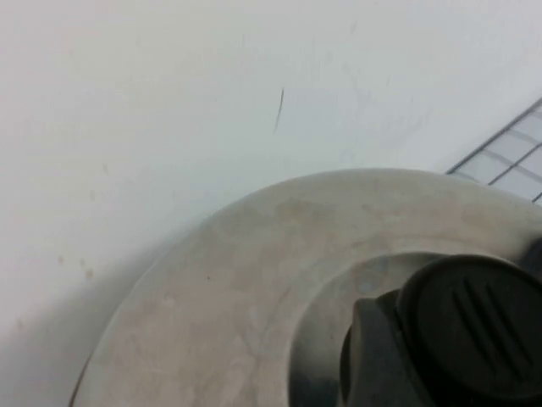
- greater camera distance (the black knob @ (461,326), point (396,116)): point (396,116)
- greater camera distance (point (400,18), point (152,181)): point (400,18)
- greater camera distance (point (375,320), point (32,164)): point (32,164)
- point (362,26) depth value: 323 mm
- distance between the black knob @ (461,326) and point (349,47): 257 mm
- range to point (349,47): 327 mm
